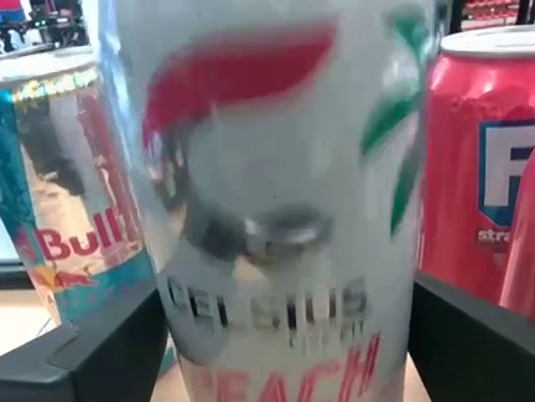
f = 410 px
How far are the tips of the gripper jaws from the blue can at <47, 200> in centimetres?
8.9cm
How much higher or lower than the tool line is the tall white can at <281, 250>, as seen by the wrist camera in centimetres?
2.9cm up
